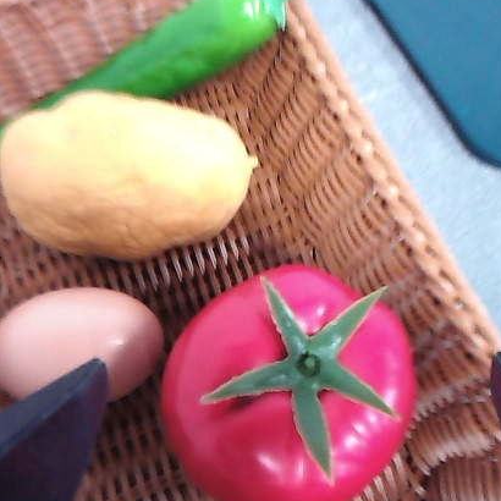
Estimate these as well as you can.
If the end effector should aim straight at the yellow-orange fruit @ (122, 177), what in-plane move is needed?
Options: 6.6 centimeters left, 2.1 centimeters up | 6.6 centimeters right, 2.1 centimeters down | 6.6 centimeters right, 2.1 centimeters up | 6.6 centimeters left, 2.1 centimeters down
6.6 centimeters left, 2.1 centimeters up

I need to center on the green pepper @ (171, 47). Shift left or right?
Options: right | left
left

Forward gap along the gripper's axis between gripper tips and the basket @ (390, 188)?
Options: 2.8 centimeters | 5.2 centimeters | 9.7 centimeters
9.7 centimeters

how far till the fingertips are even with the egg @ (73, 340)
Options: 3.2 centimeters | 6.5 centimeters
6.5 centimeters

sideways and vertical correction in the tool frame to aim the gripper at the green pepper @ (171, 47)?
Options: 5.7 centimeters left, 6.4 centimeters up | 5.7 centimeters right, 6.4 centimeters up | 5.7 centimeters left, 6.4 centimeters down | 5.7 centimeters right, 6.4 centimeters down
5.7 centimeters left, 6.4 centimeters up

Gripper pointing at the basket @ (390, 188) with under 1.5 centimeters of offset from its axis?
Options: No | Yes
No

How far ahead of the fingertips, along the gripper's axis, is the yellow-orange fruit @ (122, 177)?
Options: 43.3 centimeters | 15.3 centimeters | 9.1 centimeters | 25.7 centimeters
9.1 centimeters

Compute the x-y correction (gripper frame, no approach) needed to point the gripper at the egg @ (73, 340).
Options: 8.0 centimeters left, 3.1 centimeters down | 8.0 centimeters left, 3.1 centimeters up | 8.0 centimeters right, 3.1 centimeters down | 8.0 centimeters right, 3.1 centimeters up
8.0 centimeters left, 3.1 centimeters down

